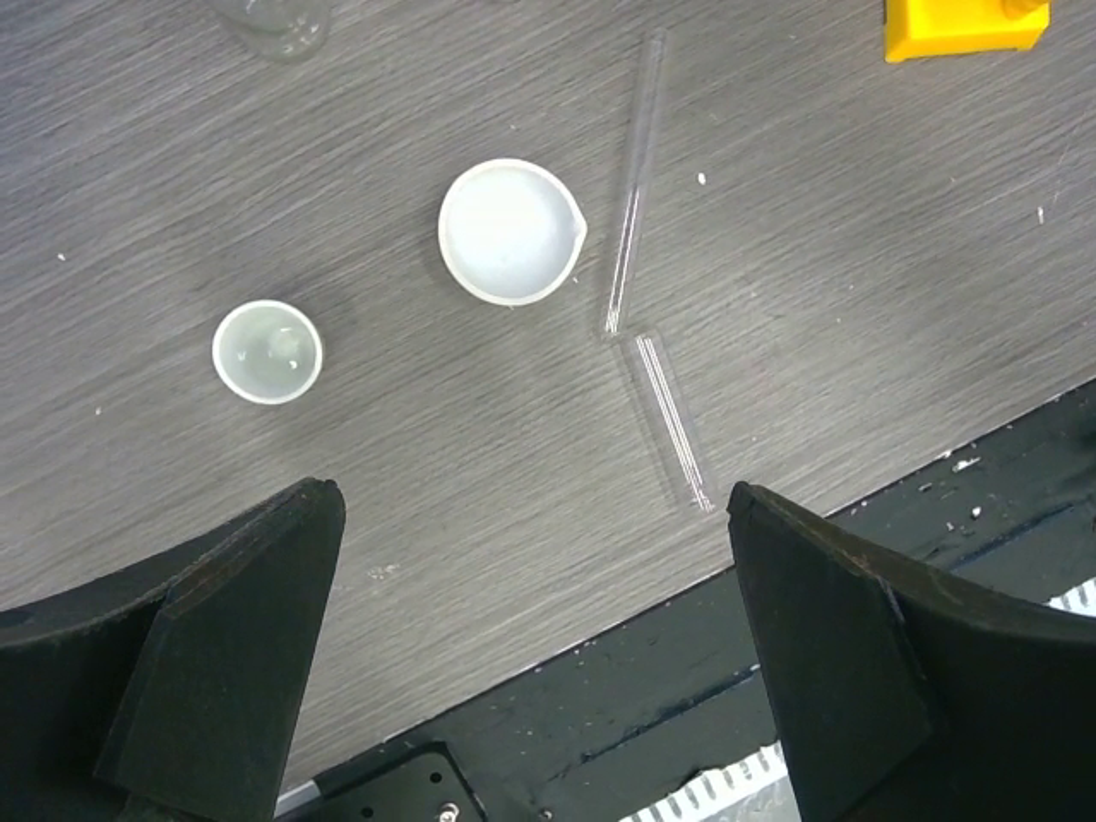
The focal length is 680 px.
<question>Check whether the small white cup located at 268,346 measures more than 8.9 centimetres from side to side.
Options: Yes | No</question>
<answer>No</answer>
